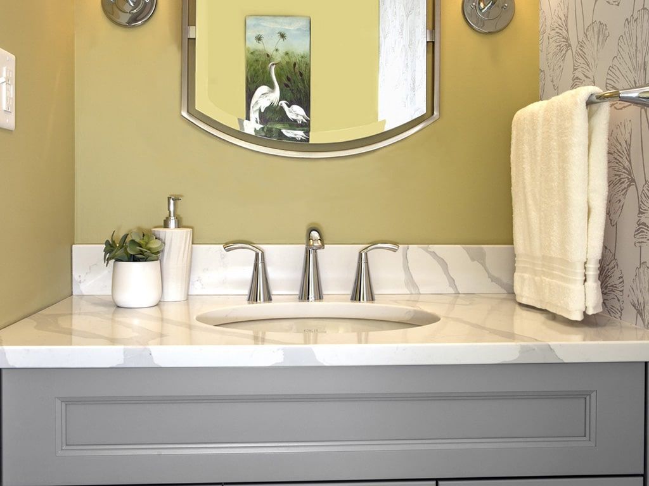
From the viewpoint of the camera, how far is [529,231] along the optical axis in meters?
1.28

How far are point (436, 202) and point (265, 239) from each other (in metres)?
0.42

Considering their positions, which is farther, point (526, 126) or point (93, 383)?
point (526, 126)

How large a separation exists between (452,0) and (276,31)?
0.43 m

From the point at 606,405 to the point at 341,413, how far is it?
1.36 feet

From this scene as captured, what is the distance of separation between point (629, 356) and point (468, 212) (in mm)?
617

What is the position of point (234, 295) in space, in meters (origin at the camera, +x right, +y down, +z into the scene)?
(-0.21, 0.12, 1.45)

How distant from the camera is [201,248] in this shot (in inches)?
57.1

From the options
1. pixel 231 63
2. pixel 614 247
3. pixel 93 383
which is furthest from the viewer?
pixel 231 63

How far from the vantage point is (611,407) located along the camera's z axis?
98cm

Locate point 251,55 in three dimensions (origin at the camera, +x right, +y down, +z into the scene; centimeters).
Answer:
(-17, -43, 145)

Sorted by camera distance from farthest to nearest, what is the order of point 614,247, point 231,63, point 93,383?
1. point 231,63
2. point 614,247
3. point 93,383

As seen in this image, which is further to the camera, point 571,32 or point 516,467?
point 571,32

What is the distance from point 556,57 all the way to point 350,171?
534mm

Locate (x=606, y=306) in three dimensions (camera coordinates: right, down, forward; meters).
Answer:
(0.55, 0.12, 1.23)

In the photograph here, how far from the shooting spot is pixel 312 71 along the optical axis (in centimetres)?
146

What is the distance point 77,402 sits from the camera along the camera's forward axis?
920 mm

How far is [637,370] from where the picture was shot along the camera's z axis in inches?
38.6

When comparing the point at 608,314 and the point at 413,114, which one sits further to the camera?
the point at 413,114

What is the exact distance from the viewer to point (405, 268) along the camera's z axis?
4.86 feet

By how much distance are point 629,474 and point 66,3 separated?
1.42 meters

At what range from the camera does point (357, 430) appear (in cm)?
96

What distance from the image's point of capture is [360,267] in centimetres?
141
